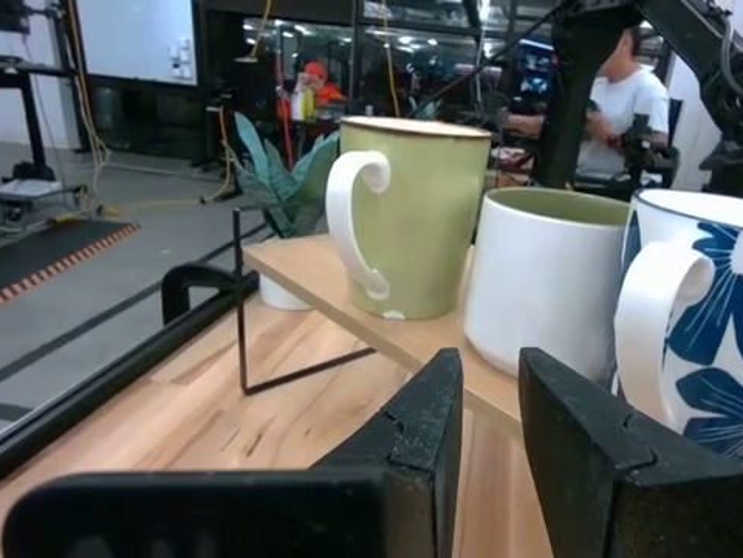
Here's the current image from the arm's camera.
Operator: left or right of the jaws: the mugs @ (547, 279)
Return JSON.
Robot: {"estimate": "right"}
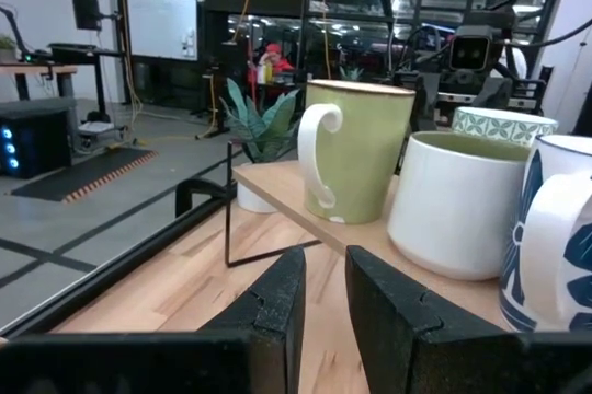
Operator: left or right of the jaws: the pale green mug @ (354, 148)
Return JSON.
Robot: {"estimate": "right"}
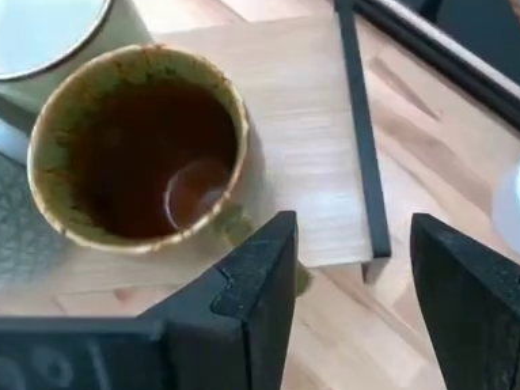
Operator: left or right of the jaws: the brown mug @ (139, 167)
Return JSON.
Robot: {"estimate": "left"}
